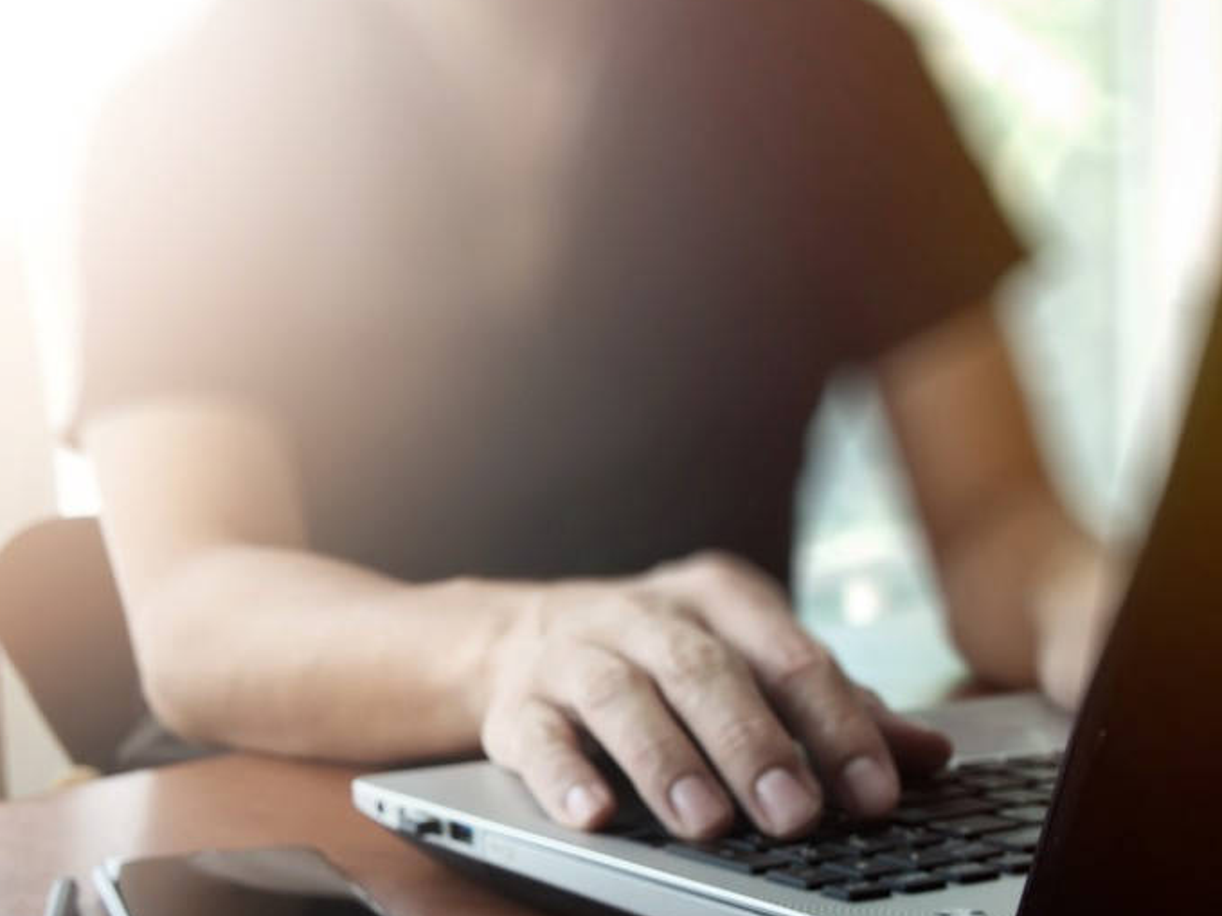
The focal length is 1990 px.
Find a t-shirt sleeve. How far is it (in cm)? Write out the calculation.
Location: (904, 195)
Edges: (866, 2), (922, 328)
Apparent size = sqrt((922 - 866)^2 + (328 - 2)^2) = 331 px
Physical size: about 21.7 cm
Distance = focal length * physical size / apparent size = 1990 * 21.7 / 331 = 130.5 cm
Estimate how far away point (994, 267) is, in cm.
129.5
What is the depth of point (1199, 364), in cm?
32.9
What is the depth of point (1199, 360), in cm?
32.9
